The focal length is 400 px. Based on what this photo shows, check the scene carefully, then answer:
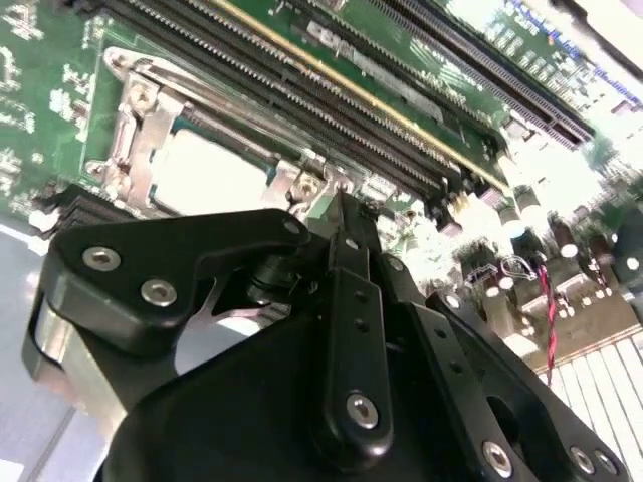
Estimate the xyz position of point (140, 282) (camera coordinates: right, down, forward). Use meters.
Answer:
(-0.032, 0.008, 0.071)

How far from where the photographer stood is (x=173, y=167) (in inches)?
6.28

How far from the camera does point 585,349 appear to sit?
16.2 cm

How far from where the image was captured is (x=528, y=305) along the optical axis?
7.03 inches

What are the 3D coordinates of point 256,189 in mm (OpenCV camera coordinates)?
(-26, -20, 163)

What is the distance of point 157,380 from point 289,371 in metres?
0.023

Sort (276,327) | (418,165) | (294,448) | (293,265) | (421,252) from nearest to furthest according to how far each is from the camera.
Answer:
(294,448) → (276,327) → (293,265) → (418,165) → (421,252)

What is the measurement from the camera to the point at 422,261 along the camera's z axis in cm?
18.9

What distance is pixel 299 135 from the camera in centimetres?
15.0

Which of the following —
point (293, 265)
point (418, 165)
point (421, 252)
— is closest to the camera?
point (293, 265)

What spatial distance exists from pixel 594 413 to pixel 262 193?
0.155m

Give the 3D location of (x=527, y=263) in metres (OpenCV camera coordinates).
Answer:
(0.086, 0.010, 0.163)

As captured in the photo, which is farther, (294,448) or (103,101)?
(103,101)

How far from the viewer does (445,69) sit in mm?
128

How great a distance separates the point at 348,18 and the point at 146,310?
104 millimetres

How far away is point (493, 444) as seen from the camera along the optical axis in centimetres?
6.7

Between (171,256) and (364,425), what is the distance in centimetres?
4.8

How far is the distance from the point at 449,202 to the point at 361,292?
7.1cm

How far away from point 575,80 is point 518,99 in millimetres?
21

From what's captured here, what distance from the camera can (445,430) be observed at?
0.227ft

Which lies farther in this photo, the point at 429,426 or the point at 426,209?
the point at 426,209

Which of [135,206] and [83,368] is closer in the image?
[83,368]

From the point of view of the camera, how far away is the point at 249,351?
2.87 inches
